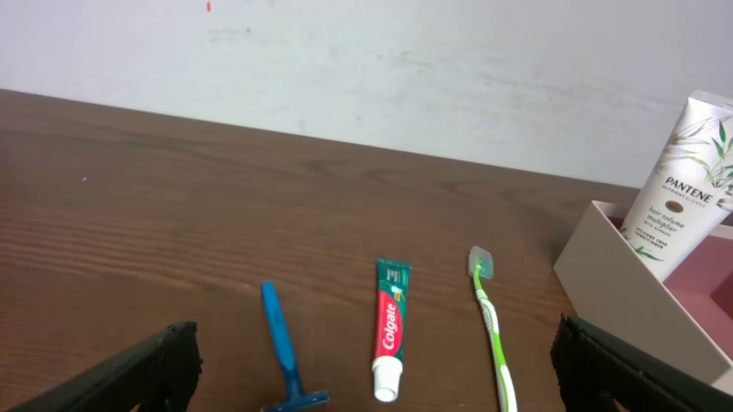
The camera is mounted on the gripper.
If a strip of tape covers one side edge of the picture far enough to hide the blue plastic razor located at (276, 321) but not the toothbrush handle located at (489, 321), which edge is it on: right or left? Answer: left
Filling the blank in 'the blue plastic razor located at (276, 321) is to the ___ of the toothbrush handle located at (489, 321)', which word makes it true, right or left? Answer: left
